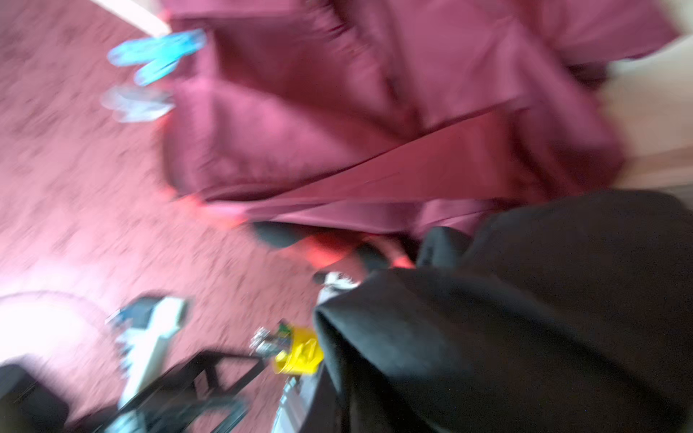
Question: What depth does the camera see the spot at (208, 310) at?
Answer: 24.8 inches.

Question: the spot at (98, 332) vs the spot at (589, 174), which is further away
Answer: The spot at (98, 332).

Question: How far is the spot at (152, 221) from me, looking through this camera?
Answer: 22.7 inches.

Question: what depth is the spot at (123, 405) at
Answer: 8.4 inches.

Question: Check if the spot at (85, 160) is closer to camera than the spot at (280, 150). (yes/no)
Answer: No.

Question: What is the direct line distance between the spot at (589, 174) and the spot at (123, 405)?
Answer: 18.5 inches.

